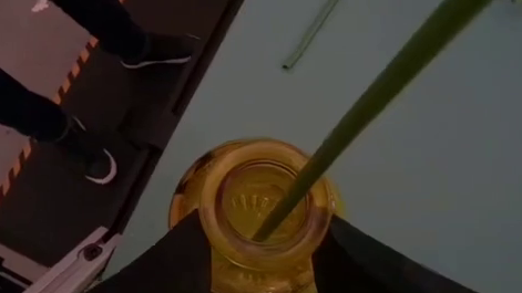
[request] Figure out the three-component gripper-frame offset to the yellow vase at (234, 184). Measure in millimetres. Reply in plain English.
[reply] To get to the yellow vase: 9 mm to the left, 17 mm up and 7 mm back.
